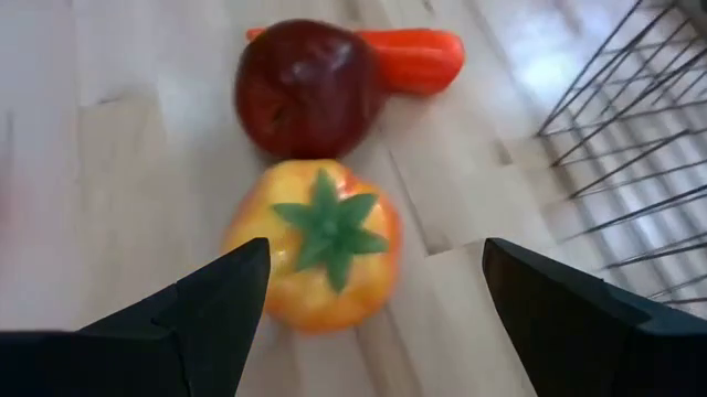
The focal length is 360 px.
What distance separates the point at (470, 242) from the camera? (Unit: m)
From where the picture was taken, the point at (470, 242) is about 0.225 m away.
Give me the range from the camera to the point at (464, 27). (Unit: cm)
Seen from the camera, the point at (464, 27) lies at a depth of 30.0 cm.
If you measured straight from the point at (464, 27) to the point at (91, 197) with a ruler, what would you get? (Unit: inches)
The distance from the point at (464, 27) to the point at (91, 197) is 11.6 in.
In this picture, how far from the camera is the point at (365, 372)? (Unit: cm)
Looking through the camera, the point at (365, 372) is about 18.6 cm away.
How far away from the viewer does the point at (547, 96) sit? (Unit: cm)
From the viewpoint of this photo, the point at (547, 96) is 28.7 cm away.
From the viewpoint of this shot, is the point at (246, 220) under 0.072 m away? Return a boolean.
False
